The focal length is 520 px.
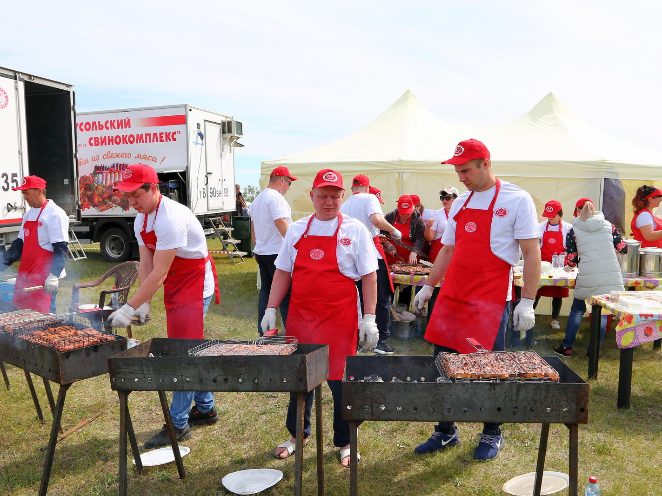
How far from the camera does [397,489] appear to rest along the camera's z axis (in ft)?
10.3

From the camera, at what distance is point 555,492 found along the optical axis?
2.99 metres

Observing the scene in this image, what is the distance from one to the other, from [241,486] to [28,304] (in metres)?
2.91

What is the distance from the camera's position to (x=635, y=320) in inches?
172

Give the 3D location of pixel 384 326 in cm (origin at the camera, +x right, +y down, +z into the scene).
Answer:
(59, 88, 584)

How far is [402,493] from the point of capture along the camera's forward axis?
10.2 ft

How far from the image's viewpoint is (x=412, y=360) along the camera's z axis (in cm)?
285

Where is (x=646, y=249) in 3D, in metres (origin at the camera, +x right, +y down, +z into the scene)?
(3.69, 0.02, 6.18)

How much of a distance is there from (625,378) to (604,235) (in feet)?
5.48

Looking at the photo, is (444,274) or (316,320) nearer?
(316,320)

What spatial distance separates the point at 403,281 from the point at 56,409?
4002mm

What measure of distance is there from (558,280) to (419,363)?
12.2 ft

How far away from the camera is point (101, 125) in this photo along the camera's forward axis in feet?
37.1

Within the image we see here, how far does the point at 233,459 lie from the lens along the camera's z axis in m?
3.49

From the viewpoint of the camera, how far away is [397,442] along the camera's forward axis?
3.78 m

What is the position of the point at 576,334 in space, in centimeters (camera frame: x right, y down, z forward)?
(299, 106, 643)

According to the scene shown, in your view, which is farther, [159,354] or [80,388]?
[80,388]

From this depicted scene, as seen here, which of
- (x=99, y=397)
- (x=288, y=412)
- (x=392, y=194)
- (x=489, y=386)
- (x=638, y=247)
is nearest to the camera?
(x=489, y=386)

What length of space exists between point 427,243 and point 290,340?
4187 millimetres

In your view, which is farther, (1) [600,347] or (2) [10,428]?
(1) [600,347]

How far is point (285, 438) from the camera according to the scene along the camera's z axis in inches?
150

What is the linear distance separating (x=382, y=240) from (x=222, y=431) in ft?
11.8

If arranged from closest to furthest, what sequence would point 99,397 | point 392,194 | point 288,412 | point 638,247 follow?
point 288,412, point 99,397, point 638,247, point 392,194
